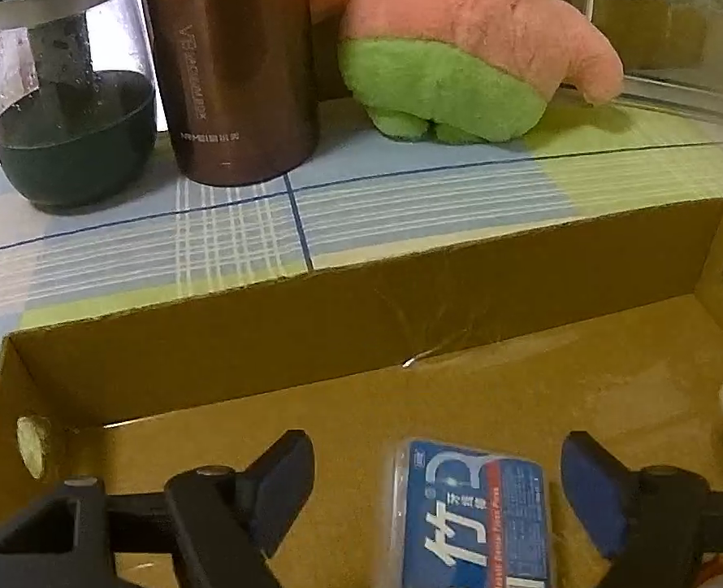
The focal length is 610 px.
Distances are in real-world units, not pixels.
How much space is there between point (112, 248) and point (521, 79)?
289 millimetres

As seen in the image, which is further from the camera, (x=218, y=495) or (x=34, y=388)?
(x=34, y=388)

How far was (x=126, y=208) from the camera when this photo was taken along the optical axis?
15.54 inches

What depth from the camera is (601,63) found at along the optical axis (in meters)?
0.398

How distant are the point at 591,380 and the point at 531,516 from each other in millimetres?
102

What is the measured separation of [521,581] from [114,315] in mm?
175

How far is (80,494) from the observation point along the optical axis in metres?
0.088

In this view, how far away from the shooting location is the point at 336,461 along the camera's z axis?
241 millimetres

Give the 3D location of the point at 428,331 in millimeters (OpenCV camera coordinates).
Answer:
(29, 16, 267)

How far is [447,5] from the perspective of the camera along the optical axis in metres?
0.355

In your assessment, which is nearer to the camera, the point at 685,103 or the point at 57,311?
the point at 57,311

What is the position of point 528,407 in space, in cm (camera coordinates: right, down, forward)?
(7.2, 5.0, 25.5)

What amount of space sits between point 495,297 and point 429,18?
0.205m

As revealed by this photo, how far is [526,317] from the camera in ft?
0.912

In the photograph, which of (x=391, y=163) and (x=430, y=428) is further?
(x=391, y=163)

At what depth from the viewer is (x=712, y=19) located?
1.393 feet

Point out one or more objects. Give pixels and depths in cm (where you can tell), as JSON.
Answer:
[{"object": "blue flat packet", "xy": [469, 531], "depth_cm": 17.6}, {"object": "open cardboard box", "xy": [358, 283], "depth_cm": 24.2}, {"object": "brown metal flask", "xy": [228, 39], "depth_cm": 35.0}, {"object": "dark glass jar", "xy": [66, 88]}]

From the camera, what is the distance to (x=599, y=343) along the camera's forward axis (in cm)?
28.0
